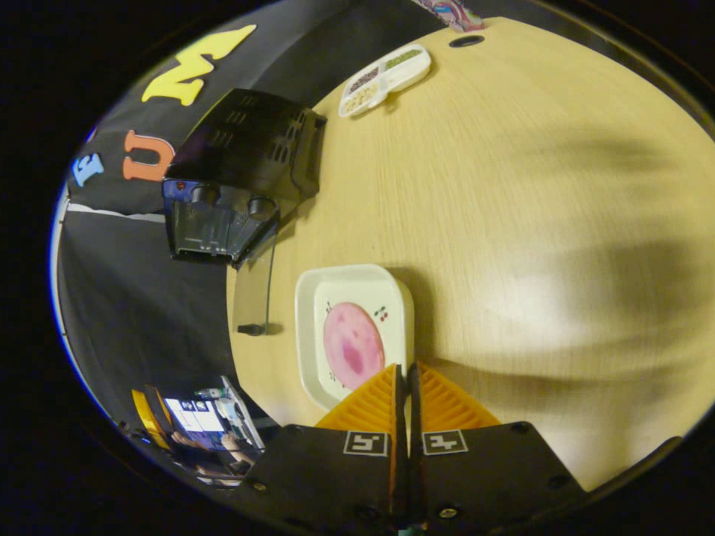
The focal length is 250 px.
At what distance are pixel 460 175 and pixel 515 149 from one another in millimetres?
46

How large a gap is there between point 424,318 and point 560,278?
3.73 inches

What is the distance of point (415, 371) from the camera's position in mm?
121

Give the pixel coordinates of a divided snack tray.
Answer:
[383, 71]

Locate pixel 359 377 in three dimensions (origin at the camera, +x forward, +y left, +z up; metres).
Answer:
(0.178, 0.002, -0.101)

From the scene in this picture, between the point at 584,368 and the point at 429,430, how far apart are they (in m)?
0.092

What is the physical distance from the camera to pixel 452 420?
0.231 feet

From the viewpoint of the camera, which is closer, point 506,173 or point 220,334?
point 506,173

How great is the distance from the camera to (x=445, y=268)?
0.148 m

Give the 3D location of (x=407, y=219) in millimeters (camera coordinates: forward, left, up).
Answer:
(179, -38, 43)

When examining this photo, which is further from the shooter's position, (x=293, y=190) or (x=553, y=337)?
(x=293, y=190)

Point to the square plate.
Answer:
[353, 283]

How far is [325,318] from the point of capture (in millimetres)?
227

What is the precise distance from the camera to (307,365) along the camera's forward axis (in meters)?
0.228

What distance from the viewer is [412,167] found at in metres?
0.181

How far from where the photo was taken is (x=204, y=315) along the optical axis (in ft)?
3.803

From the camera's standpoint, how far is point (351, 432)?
0.062m

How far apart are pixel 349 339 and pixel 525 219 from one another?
16.6cm

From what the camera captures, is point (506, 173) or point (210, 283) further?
point (210, 283)
